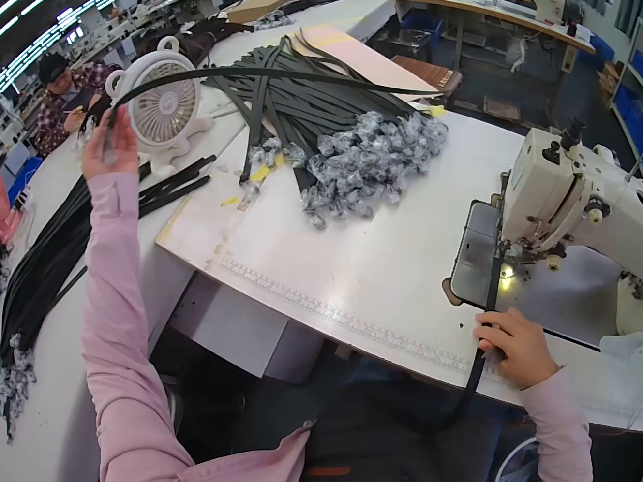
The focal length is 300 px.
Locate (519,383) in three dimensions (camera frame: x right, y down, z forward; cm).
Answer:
(25.2, 18.4, 28.4)

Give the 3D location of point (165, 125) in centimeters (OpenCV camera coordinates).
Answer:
(-33.6, -24.6, 53.7)

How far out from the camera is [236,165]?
1.867ft

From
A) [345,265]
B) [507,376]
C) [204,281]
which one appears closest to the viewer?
[507,376]

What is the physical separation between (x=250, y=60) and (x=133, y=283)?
31.14 inches

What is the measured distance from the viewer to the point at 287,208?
1.617ft

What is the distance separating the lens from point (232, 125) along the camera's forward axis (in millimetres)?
647

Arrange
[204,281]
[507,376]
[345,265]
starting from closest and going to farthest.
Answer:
[507,376] → [345,265] → [204,281]

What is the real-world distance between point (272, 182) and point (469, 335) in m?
0.41

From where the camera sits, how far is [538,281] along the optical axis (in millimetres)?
359

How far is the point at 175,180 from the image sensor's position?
57.0 cm

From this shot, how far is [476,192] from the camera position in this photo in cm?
45.6

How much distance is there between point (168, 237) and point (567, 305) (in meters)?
0.71

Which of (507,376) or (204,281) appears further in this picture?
(204,281)

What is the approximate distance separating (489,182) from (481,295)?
21.7 centimetres

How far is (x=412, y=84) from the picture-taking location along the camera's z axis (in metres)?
0.64

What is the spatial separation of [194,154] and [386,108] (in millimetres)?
436

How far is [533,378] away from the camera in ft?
0.88

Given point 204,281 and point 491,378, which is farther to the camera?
point 204,281

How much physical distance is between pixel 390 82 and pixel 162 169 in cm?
57.6

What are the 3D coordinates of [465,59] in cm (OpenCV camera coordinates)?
(102.7, -132.4, 167.2)

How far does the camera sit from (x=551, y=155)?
0.20 m

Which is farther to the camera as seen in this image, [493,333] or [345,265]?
[345,265]
